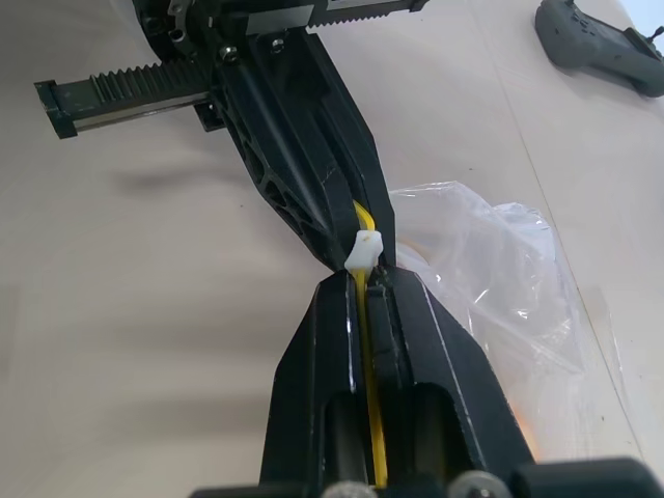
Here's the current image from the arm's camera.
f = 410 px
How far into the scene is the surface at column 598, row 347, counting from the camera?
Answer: 24.5 cm
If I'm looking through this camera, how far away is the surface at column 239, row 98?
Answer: 11.1 cm
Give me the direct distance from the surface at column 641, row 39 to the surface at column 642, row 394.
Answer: 36.9 cm
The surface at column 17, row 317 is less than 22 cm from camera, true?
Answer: yes
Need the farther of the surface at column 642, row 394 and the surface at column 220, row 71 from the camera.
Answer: the surface at column 642, row 394
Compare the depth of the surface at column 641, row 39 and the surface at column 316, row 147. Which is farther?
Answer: the surface at column 641, row 39
